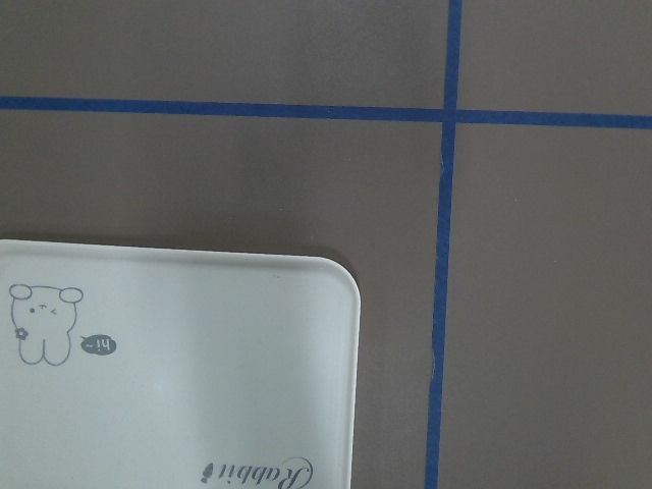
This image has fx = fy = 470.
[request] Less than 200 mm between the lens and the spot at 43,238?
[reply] No.
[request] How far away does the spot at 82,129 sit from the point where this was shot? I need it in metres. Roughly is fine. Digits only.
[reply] 0.37
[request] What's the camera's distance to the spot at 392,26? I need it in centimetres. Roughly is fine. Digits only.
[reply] 36
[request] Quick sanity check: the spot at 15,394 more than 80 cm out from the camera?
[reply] No.
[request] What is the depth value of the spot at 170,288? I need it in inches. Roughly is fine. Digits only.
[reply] 15
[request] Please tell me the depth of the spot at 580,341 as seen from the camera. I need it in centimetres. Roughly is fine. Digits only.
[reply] 36
